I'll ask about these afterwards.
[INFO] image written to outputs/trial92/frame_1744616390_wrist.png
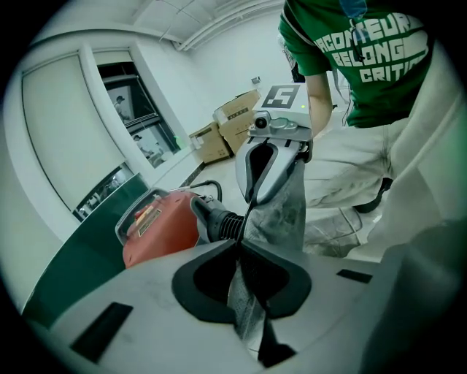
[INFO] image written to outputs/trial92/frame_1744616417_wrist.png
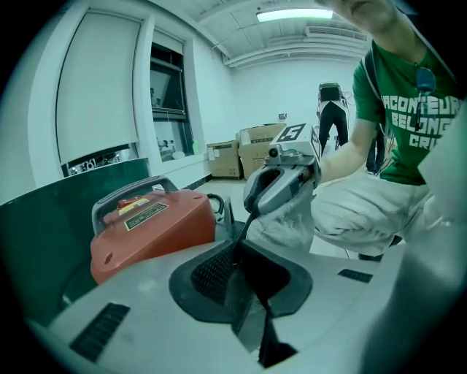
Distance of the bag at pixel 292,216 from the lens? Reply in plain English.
Judging by eye, the bag at pixel 292,216 is 142 millimeters from the camera.

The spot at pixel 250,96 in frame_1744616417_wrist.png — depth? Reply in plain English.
The spot at pixel 250,96 in frame_1744616417_wrist.png lies at roughly 2185 millimeters from the camera.

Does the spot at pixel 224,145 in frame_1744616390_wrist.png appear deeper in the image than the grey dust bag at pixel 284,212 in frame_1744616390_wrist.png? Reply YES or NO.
YES

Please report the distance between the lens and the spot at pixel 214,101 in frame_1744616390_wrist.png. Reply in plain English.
The camera sees the spot at pixel 214,101 in frame_1744616390_wrist.png at a depth of 2164 millimeters.

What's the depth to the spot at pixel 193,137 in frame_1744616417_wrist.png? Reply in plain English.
The estimated depth of the spot at pixel 193,137 in frame_1744616417_wrist.png from the camera is 1565 millimeters.

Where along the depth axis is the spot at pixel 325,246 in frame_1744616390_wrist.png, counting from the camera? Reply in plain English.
Measured from the camera, the spot at pixel 325,246 in frame_1744616390_wrist.png is 332 millimeters away.

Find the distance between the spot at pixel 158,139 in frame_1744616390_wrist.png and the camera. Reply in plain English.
From the lens, the spot at pixel 158,139 in frame_1744616390_wrist.png is about 1390 millimeters away.

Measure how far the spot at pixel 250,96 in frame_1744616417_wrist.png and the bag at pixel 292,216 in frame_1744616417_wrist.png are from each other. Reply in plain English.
The distance separating the spot at pixel 250,96 in frame_1744616417_wrist.png and the bag at pixel 292,216 in frame_1744616417_wrist.png is roughly 3002 millimeters.

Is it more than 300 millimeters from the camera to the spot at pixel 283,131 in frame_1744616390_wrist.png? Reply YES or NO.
NO

